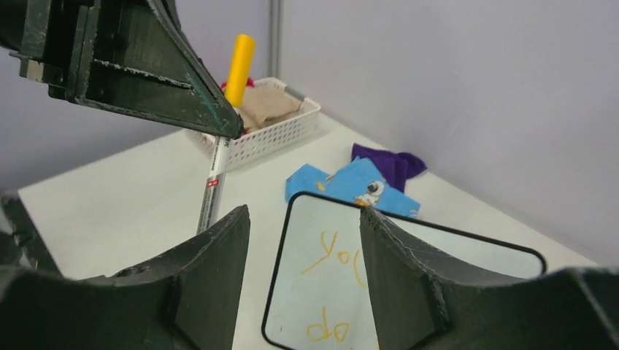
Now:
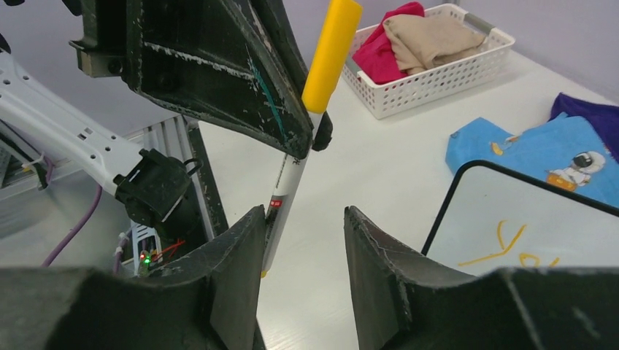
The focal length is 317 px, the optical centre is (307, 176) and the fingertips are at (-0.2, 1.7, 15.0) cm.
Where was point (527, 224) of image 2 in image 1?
[338, 231]
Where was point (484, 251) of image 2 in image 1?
[316, 256]
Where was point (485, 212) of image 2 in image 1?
[312, 227]
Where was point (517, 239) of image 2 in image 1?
[334, 243]
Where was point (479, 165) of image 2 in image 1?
[303, 194]
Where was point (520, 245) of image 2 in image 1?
[336, 246]
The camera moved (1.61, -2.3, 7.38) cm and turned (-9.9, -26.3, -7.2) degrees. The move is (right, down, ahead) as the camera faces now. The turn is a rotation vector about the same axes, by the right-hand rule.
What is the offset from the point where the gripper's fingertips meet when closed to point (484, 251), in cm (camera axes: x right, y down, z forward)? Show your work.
Match in image 1: (316, 256)
Lens distortion: small
Corrected for the turn = (316, 256) rotated by (9.9, 26.3, 7.2) degrees = (464, 215)
Parallax in y = 215 - 251 = -36 px
Pixels from centre = 215 - 176 = 39 px
Depth = (focal length × move down - pixels from centre × move ahead) / parallax = (317 × (-2.3) - 39 × 7.38) / (-36) = (-729.1 - 287.82) / (-36) = -1016.92 / (-36) = 28.2 cm
Right of the camera = (x - centre x) × depth / focal length = (484 - 307) × 28.2 / 317 = 15.7 cm
Down from the camera = (y - centre y) × depth / focal length = (251 - 176) × 28.2 / 317 = 6.7 cm
From the fingertips = (right, down, depth) - fingertips = (15.7, 6.7, 28.2) - (-0.2, 1.7, 15.0) = (15.9, 5.0, 13.2) cm
Would closing now pinch that exact spot? no
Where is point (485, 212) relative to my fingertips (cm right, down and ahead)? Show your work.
Match in image 1: (312, 227)
Lens distortion: small
Corrected for the turn = (312, 227) rotated by (9.9, 26.3, 7.2) degrees = (465, 184)
Parallax in y = 184 - 212 = -28 px
Pixels from centre = 184 - 176 = 8 px
Depth = (focal length × move down - pixels from centre × move ahead) / parallax = (317 × (-2.3) - 8 × 7.38) / (-28) = (-729.1 - 59.04) / (-28) = -788.14 / (-28) = 28.1 cm
Right of the camera ≈ 15.9 cm
Down from the camera ≈ 3.3 cm
From the fingertips = (right, down, depth) - fingertips = (15.9, 3.3, 28.1) - (-0.2, 1.7, 15.0) = (16.1, 1.6, 13.1) cm
Would closing now pinch that exact spot? no
